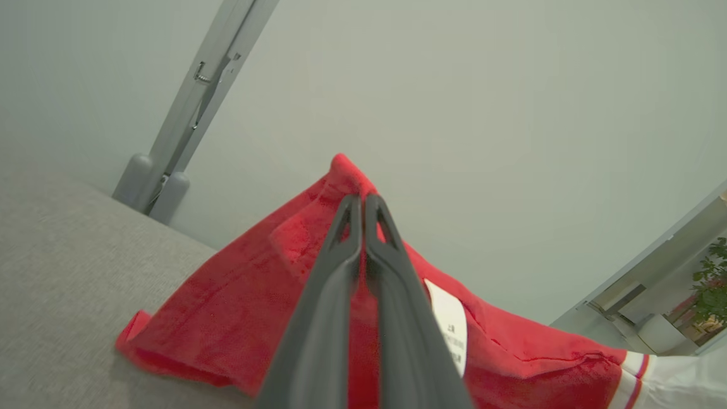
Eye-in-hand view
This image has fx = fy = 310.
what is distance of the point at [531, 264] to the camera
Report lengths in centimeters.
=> 71.4 cm.
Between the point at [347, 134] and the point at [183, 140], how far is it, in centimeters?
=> 29.4 cm.
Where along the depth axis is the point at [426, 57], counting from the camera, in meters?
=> 0.515 m.
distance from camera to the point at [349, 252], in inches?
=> 3.2 in.
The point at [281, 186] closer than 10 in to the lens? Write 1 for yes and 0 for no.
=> 0
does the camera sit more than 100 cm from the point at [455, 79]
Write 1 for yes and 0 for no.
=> 0
